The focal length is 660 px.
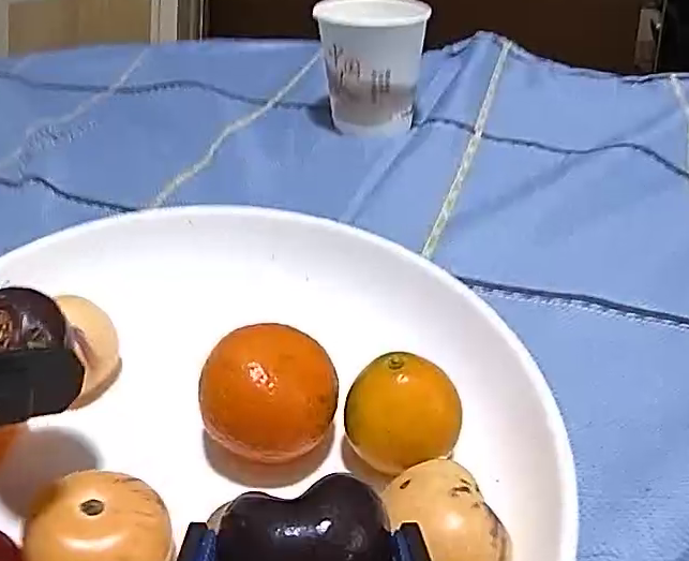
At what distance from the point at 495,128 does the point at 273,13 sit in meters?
0.949

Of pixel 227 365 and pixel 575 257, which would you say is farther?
pixel 575 257

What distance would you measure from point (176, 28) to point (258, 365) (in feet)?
4.019

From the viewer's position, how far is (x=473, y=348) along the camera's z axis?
0.751 feet

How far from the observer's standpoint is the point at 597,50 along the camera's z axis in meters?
1.128

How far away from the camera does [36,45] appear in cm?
132.6

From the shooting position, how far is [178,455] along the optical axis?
21.9 cm

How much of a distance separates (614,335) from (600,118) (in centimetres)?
24.2

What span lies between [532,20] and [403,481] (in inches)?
45.54

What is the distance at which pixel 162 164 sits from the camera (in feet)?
1.338

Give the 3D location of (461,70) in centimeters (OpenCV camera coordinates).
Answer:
(9.4, -17.1, 51.1)

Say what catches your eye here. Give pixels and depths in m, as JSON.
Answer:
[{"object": "dark plum", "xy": [304, 552], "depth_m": 0.107}, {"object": "white paper cup", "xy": [372, 64], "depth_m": 0.397}, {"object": "smaller yellow-orange citrus", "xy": [401, 413], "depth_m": 0.193}, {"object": "orange mandarin", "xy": [267, 394], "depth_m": 0.197}]

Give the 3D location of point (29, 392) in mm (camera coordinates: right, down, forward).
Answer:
(-79, 26, 150)

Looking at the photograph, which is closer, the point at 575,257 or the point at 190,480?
the point at 190,480

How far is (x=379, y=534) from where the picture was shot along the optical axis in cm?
11.4

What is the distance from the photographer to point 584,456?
0.224 meters

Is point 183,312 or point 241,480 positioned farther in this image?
point 183,312

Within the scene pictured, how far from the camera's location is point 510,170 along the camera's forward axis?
0.398 meters
